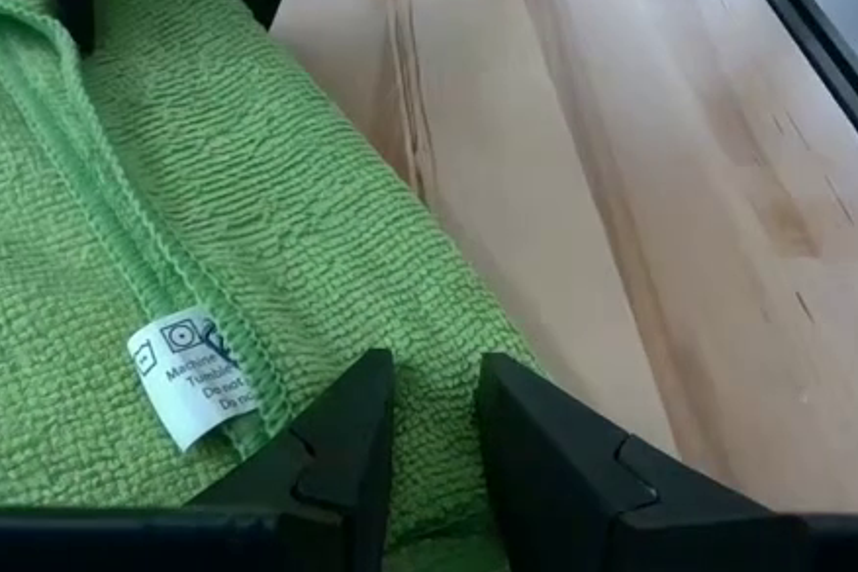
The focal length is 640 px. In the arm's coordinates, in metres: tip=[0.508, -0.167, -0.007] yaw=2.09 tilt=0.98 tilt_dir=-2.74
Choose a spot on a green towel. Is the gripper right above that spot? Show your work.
Green towel: pixel (24, 196)
Where the gripper would land: (448, 385)
Error right in the image: about -0.082 m
Error up in the image: about 0.035 m
Image right, in the arm's axes = (cos(yaw), sin(yaw)) = (cos(2.09), sin(2.09)) = (-0.496, 0.868)
Image up, in the arm's axes = (-sin(yaw), cos(yaw)) = (-0.868, -0.496)
Move = error right * image right + error up * image up = -0.082 * (-0.496, 0.868) + 0.035 * (-0.868, -0.496) = (0.010, -0.089) m
New position = tip + move = (0.508, -0.167) + (0.010, -0.089) = (0.518, -0.256) m
Distance to move = sqrt(0.010^2 + (-0.089)^2) = 0.090 m
Lined up (within 0.02 m)? 0.090 >= 0.02, so no
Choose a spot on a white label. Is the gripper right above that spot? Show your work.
White label: pixel (194, 382)
Where the gripper would land: (448, 385)
Error right in the image: about -0.042 m
Error up in the image: about -0.003 m
Image right, in the arm's axes = (cos(yaw), sin(yaw)) = (cos(2.09), sin(2.09)) = (-0.496, 0.868)
Image up, in the arm's axes = (-sin(yaw), cos(yaw)) = (-0.868, -0.496)
Move = error right * image right + error up * image up = -0.042 * (-0.496, 0.868) + (-0.003) * (-0.868, -0.496) = (0.023, -0.035) m
New position = tip + move = (0.508, -0.167) + (0.023, -0.035) = (0.531, -0.202) m
Distance to move = sqrt(0.023^2 + (-0.035)^2) = 0.042 m
Lined up (within 0.02 m)? 0.042 >= 0.02, so no
